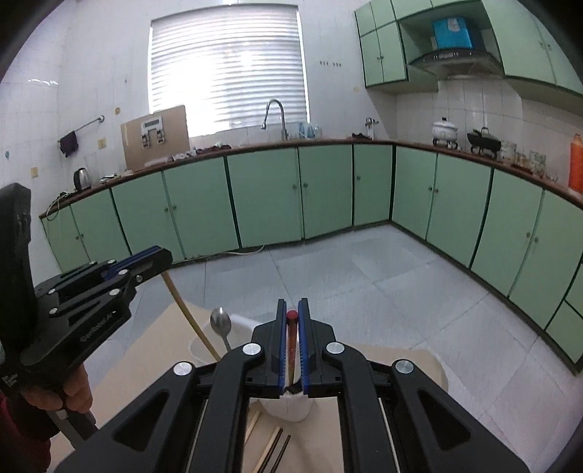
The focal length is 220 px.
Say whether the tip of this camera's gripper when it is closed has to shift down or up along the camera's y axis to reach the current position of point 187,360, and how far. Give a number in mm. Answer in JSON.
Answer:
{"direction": "down", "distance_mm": 166}

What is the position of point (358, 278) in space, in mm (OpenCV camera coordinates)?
(411, 186, 1309)

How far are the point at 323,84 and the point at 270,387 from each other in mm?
2340

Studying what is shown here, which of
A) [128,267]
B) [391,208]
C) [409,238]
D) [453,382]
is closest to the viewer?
[128,267]

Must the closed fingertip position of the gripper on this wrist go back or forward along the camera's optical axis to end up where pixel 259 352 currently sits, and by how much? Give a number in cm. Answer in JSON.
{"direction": "back", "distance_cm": 5.7}

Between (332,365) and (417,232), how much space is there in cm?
186.6

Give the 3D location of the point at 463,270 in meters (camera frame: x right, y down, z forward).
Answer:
(1.212, 0.159, 1.222)

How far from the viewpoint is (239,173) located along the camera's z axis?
1385 millimetres

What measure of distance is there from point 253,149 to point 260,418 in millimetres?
1417

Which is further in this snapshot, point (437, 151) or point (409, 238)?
point (409, 238)

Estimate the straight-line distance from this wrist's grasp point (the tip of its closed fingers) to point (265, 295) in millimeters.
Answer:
1143

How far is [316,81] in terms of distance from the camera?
168.9cm

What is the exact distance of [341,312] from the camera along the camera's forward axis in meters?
1.077

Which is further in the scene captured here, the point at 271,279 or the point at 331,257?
the point at 331,257

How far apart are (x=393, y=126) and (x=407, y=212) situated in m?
1.172

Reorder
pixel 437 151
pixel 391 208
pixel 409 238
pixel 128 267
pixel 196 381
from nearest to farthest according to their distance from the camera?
pixel 196 381, pixel 128 267, pixel 437 151, pixel 409 238, pixel 391 208

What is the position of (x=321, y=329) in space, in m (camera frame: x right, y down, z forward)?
(0.013, 0.035, 0.092)

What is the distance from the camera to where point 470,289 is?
1058 mm

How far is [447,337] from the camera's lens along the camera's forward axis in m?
0.813

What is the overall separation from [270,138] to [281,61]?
0.800m

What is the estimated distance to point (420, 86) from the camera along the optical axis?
138.0 cm

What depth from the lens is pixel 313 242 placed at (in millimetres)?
1764

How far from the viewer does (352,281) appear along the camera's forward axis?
4.209 feet

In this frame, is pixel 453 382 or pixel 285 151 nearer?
pixel 453 382

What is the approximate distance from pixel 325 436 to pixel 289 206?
4.806 ft

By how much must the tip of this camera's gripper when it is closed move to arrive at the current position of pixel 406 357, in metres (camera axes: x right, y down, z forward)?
(0.194, 0.149, 0.180)

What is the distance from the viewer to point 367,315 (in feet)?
3.391
